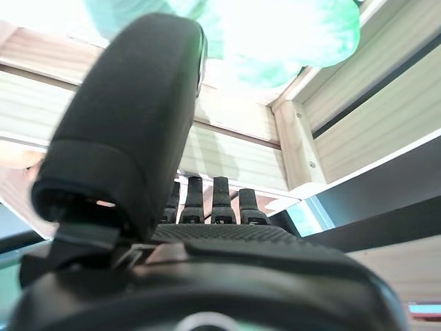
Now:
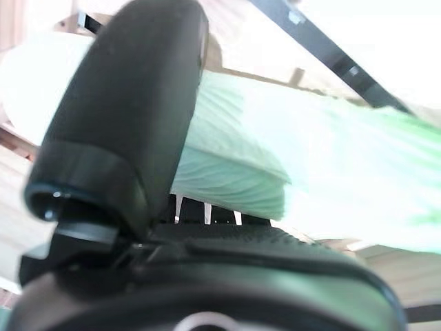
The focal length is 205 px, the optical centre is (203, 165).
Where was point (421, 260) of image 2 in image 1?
[328, 85]
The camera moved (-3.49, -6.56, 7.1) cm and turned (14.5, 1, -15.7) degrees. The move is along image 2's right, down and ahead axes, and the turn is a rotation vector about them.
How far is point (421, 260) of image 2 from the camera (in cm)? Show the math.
In image 1: (328, 85)
Lens distortion: small
With the camera's turn undone = (328, 85) rotated by (-14.5, -1, 15.7) degrees = (327, 174)
Shift in x = 327 - 421 = -94 px
Pixels from centre = 327 - 203 = 124 px
Depth = (focal length · move right - pixels from centre · move ahead) / shift = (205 · (-3.49) - 124 · 7.1) / (-94) = (-715.45 - 880.4) / (-94) = -1595.85 / (-94) = 17.0 cm
